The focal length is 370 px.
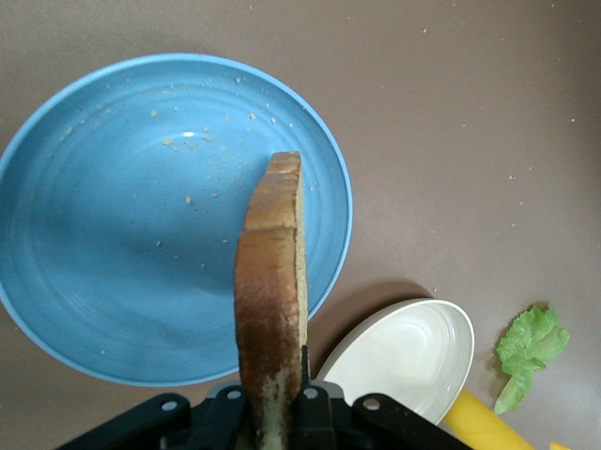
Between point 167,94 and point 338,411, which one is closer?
point 338,411

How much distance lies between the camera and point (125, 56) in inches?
7.46

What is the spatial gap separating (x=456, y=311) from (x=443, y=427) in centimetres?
18.3

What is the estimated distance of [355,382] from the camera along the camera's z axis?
35.4cm

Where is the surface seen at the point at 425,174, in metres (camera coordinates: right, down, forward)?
(0.105, -0.047, 0.311)

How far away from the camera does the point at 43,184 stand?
18.3 centimetres

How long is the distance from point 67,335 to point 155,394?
8.9 centimetres

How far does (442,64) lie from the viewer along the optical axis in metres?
0.280

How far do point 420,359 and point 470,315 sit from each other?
8.0 centimetres

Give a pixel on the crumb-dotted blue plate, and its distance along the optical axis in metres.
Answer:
(114, 235), 0.211 metres

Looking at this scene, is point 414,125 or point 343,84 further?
point 414,125

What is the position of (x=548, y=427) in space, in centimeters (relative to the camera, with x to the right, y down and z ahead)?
(44.6, 36.1, 65.6)

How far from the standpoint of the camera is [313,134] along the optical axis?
23.2 cm

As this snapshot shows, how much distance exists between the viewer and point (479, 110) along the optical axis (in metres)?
0.313

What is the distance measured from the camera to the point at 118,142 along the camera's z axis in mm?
195

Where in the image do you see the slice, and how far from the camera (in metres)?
[273,282], 0.098 metres

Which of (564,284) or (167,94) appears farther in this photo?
(564,284)

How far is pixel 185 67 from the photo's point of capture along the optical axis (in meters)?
0.186

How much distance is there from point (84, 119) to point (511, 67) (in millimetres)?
329
